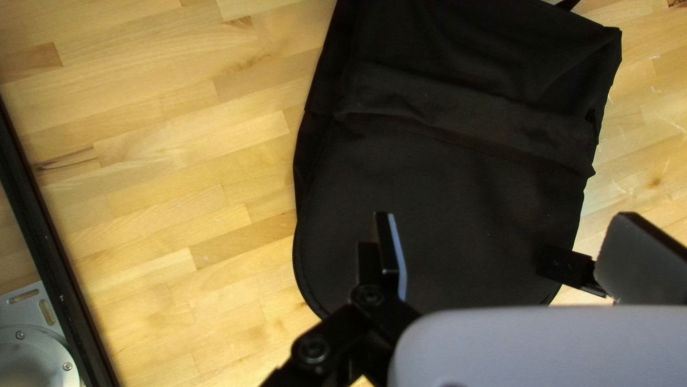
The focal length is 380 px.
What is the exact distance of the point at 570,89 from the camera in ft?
1.423

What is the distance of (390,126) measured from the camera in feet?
1.346

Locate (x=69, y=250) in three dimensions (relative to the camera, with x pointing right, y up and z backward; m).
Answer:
(-0.292, -0.053, -0.402)

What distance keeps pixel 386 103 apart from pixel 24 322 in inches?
17.40

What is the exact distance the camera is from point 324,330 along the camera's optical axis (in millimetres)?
101

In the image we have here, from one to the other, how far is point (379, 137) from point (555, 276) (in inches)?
9.02

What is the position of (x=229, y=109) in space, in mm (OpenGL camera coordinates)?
(-128, 103, -426)

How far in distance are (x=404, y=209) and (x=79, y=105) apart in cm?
36.6

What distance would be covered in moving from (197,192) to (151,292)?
0.399 feet

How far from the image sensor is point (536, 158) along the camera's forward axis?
0.434 metres

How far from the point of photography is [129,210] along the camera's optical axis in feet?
1.348

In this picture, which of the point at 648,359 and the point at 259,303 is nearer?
the point at 648,359

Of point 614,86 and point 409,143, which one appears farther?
point 614,86

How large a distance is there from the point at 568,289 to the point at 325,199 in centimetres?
35.4

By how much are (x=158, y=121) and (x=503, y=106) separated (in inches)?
15.21

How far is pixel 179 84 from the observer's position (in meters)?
0.417

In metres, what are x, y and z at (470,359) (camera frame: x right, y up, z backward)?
(0.024, -0.030, -0.071)

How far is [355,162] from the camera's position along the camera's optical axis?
0.402 meters

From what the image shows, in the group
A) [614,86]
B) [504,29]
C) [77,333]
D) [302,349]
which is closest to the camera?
[302,349]

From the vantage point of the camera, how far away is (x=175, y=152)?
0.418 meters

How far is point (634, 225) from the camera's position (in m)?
0.133

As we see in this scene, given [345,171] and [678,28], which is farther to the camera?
[678,28]

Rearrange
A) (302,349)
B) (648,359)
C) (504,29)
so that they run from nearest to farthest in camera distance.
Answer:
(648,359)
(302,349)
(504,29)
